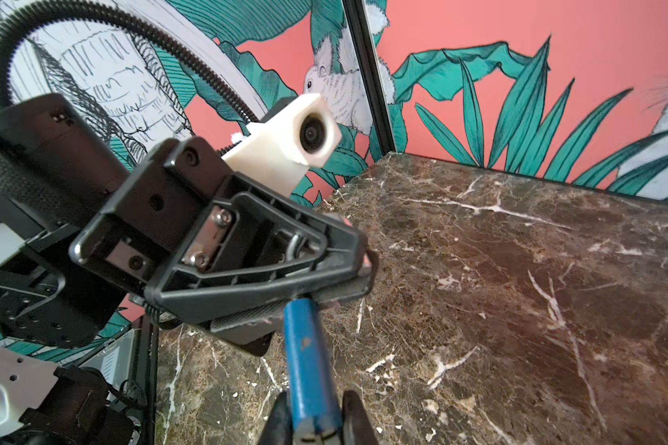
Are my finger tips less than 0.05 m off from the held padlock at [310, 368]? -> Yes
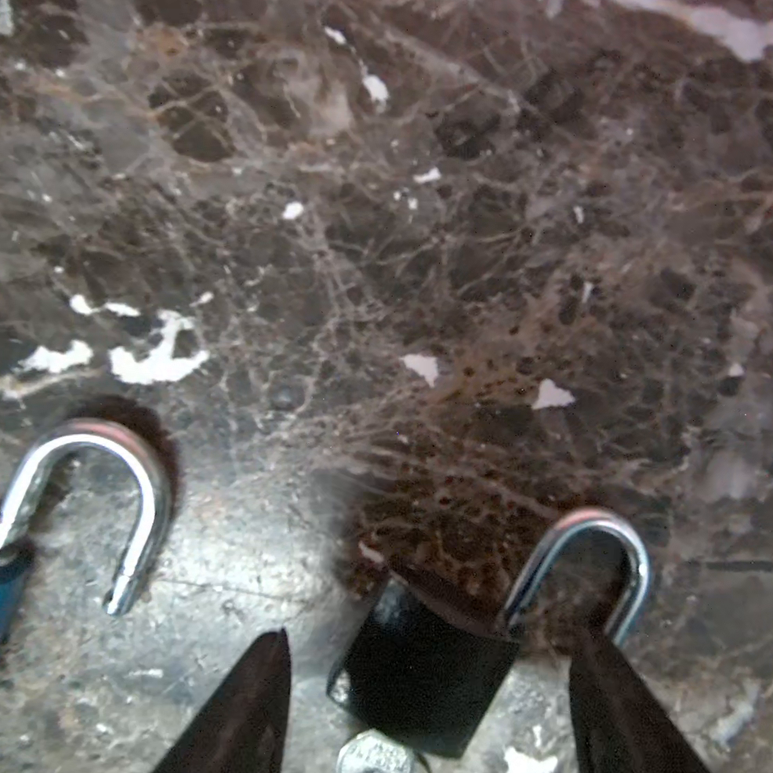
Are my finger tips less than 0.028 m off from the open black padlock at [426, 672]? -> Yes
